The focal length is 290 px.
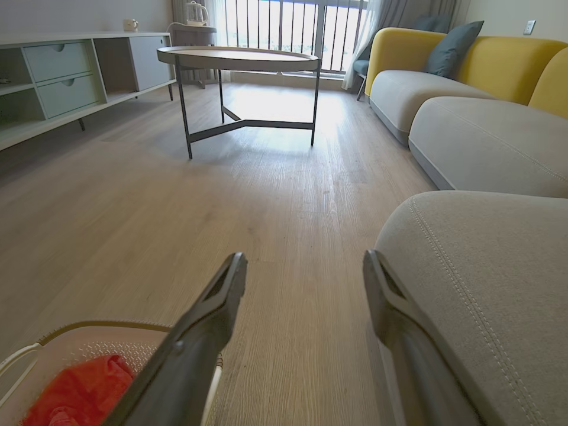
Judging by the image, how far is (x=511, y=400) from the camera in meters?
0.220

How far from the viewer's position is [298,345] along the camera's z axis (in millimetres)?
635

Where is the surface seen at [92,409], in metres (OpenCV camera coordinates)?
(-0.288, 0.295, 0.448)

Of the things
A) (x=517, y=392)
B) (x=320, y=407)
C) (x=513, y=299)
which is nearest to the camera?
(x=517, y=392)

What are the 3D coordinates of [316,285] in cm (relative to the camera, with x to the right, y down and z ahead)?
(8.8, 19.6, 79.0)

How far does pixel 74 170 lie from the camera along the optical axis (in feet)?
4.503

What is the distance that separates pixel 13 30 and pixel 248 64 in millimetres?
1346

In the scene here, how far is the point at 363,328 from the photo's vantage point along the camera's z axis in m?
0.673

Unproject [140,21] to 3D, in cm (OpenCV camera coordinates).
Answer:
(-127.7, -171.1, 265.3)

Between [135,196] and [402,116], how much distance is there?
1.515m

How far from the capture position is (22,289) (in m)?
0.765

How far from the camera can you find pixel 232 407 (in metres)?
0.529

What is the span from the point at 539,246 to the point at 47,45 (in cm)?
181.3

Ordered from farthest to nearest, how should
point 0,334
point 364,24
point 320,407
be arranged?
point 364,24, point 0,334, point 320,407

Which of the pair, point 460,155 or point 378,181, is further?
point 378,181

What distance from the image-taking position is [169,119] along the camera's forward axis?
6.916 feet

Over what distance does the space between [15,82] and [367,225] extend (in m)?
1.552

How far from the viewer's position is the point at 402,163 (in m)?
1.568

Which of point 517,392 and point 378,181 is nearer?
point 517,392

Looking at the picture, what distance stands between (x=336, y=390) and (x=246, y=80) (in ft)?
12.080

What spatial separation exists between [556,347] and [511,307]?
0.047 meters

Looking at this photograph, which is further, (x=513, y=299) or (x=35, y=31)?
(x=35, y=31)

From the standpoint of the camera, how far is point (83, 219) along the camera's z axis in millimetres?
1035
